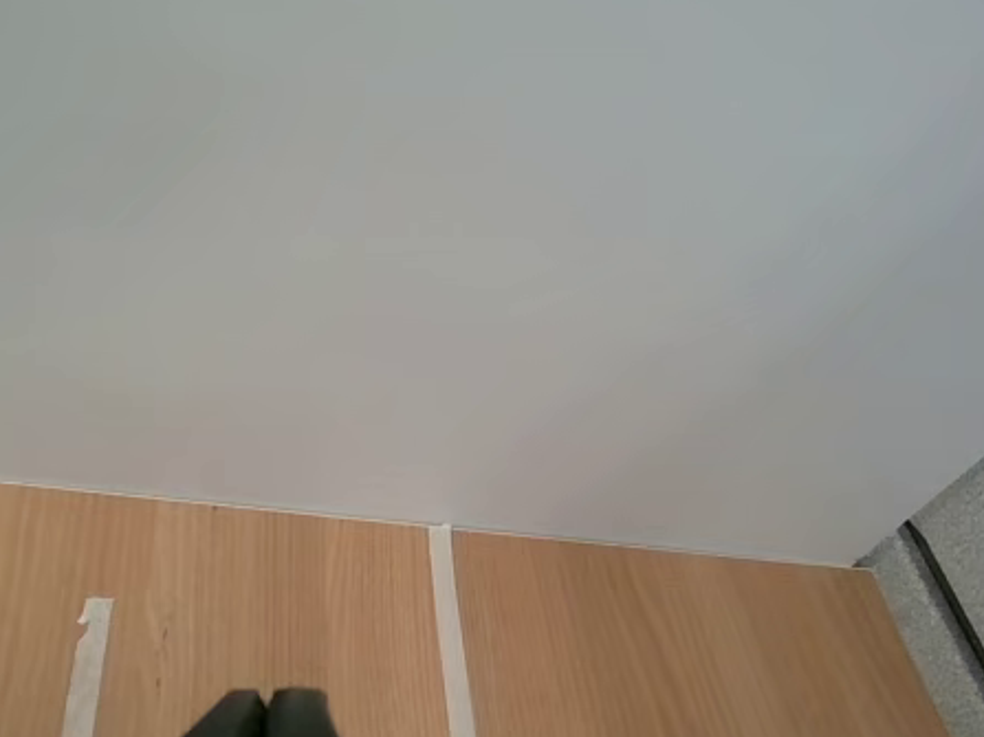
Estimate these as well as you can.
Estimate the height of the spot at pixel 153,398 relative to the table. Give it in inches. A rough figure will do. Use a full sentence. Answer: Measured up from the table, the spot at pixel 153,398 is at 3 inches.
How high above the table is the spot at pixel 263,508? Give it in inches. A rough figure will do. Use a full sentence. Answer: Relative to the table, the height of the spot at pixel 263,508 is 0 inches.
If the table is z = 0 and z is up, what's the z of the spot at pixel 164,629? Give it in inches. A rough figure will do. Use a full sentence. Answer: The spot at pixel 164,629 is 0 inches above the table.
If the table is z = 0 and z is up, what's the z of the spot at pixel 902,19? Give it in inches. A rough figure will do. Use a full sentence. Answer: The spot at pixel 902,19 is 11 inches above the table.
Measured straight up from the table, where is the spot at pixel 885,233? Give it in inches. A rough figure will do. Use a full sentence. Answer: Measured up from the table, the spot at pixel 885,233 is at 8 inches.
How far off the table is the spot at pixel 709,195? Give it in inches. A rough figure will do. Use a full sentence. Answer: Relative to the table, the height of the spot at pixel 709,195 is 8 inches.
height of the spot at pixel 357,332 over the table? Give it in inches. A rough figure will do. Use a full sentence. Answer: Measured up from the table, the spot at pixel 357,332 is at 5 inches.
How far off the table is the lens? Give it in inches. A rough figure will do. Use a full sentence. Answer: The camera is 14 inches above the table.
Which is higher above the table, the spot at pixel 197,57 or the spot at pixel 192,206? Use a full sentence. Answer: Of the spot at pixel 197,57 and the spot at pixel 192,206, the spot at pixel 197,57 is higher.
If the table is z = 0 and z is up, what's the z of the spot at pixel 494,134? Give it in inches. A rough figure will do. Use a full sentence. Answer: Measured up from the table, the spot at pixel 494,134 is at 8 inches.
